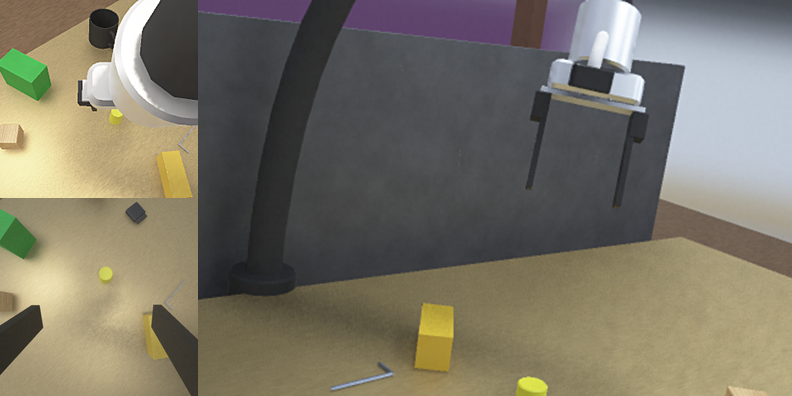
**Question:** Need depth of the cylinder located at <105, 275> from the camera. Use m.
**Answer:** ~0.296 m

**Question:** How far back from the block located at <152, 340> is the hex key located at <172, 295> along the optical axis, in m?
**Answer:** ~0.045 m

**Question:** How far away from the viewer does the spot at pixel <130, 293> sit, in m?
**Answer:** ~0.341 m

